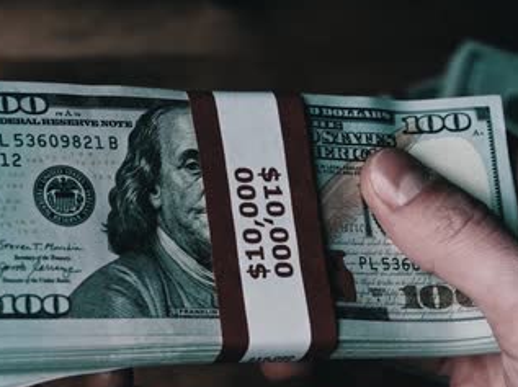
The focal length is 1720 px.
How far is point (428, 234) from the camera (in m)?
0.45
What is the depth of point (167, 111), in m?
0.47
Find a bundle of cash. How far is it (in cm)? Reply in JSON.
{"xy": [188, 227], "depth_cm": 46.2}
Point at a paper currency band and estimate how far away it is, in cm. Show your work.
Pixel: (265, 226)
Opposite edges: (242, 95), (285, 360)
Apparent span = √((285 - 242)² + (360 - 95)²) = 268 px
Real span ≈ 7.2 cm
Distance from the camera = focal length · real span / apparent span = 1720 · 7.2 / 268 = 46.2 cm
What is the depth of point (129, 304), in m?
0.45
